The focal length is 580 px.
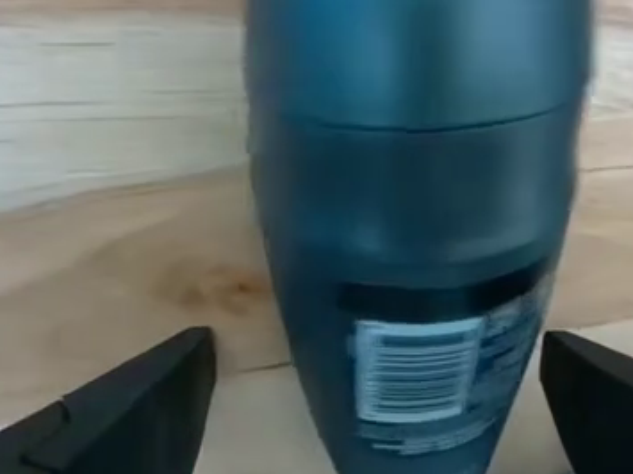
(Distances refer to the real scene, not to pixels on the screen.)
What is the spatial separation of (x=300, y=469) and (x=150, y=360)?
0.05 meters

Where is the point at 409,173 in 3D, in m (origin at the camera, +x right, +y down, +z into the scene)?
(0.011, -0.008, 0.072)

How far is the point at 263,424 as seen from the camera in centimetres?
12.0

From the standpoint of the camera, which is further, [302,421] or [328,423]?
[302,421]

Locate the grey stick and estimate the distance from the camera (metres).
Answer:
(414,193), 0.073 metres

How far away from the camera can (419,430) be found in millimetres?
91

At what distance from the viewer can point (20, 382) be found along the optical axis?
0.11 meters

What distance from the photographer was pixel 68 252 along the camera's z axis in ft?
0.33

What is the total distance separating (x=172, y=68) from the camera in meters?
0.09

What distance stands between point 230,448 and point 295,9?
0.295 ft

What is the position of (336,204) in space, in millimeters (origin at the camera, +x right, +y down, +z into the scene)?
(3, -4, 75)

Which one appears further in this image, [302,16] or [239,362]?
[239,362]

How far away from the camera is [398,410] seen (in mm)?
89

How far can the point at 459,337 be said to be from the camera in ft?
0.27

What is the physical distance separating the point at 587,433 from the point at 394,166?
0.181ft

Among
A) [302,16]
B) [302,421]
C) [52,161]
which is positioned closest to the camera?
[302,16]

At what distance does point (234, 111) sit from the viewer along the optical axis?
95 millimetres

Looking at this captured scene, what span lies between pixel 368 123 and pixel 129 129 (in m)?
0.04
